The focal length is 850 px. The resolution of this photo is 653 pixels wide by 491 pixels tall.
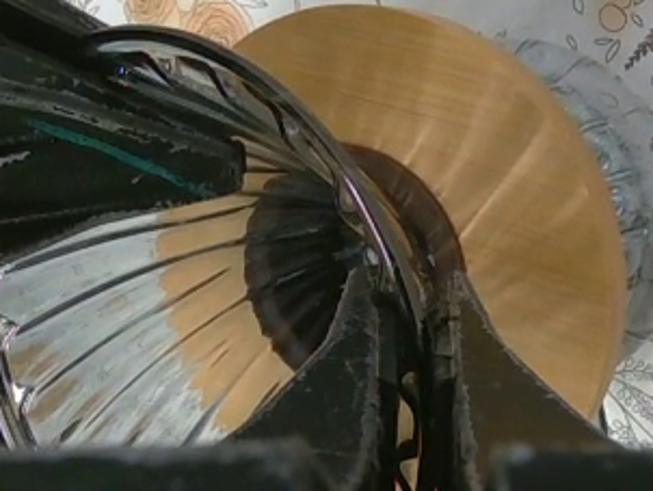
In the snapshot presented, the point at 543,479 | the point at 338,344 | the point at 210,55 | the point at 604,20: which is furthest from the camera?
the point at 604,20

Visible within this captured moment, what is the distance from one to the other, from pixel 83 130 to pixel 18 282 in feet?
0.175

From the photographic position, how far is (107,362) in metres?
0.194

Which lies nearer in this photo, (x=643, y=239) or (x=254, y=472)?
(x=254, y=472)

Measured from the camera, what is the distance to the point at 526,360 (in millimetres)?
167

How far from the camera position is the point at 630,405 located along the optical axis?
26.9cm

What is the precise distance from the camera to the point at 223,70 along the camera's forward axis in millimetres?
139

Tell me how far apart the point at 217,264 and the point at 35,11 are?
0.233ft

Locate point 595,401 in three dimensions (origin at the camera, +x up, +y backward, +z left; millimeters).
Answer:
(-31, -164, -53)

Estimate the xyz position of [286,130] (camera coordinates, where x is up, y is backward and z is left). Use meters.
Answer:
(0.020, -0.148, 0.007)

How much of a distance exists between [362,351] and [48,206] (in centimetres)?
7.9

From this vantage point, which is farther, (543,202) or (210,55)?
(543,202)

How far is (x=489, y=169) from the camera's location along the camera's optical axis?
0.165 m

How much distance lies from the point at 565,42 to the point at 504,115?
10.9 centimetres

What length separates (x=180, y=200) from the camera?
166mm

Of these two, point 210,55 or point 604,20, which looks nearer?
point 210,55

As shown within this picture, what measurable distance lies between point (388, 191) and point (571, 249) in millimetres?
41

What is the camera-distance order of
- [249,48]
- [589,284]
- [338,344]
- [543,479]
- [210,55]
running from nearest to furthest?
[543,479], [338,344], [210,55], [589,284], [249,48]

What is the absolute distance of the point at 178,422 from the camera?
196 mm

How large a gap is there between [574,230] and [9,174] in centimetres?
10.2

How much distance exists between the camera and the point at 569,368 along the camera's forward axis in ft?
0.537

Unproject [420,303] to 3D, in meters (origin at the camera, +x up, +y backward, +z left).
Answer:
(-0.009, -0.128, -0.014)

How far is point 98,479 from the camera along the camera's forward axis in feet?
0.118
